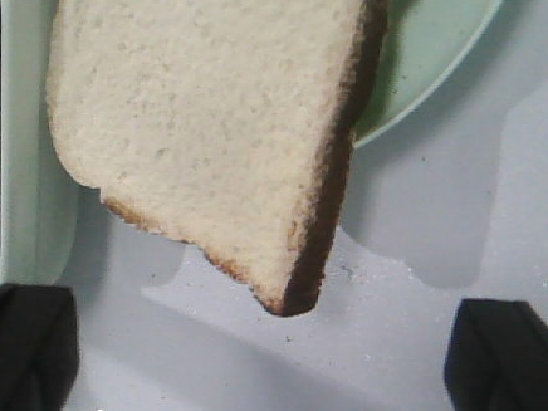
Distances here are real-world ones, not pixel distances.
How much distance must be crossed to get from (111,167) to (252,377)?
9.8 cm

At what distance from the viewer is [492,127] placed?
7.03 inches

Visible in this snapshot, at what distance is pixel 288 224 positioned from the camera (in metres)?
0.173

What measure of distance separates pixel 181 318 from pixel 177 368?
23 millimetres

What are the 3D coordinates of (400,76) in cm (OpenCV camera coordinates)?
(3.9, -4.0, 18.9)

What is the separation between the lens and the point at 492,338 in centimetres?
9.6

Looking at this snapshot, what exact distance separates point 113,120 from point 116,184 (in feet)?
0.075

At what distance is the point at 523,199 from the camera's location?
174mm

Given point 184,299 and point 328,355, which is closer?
point 328,355

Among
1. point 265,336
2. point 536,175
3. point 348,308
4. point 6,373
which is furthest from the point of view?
point 265,336

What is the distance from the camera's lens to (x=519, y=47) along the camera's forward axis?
0.565 feet

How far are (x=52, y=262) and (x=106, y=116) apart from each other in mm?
78

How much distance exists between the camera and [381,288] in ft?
0.673

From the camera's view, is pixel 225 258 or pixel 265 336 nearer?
pixel 225 258

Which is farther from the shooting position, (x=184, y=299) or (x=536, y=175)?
(x=184, y=299)

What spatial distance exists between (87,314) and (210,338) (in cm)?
8.7

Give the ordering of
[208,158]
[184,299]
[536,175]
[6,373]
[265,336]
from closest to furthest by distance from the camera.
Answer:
[6,373] < [536,175] < [208,158] < [265,336] < [184,299]

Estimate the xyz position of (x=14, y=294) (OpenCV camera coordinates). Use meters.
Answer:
(-0.043, 0.015, 0.103)

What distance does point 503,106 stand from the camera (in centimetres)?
17.6

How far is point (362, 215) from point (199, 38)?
0.259ft

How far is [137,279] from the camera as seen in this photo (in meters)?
0.286

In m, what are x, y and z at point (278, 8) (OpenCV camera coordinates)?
(0.001, -0.057, 0.178)

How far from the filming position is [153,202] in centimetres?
20.9
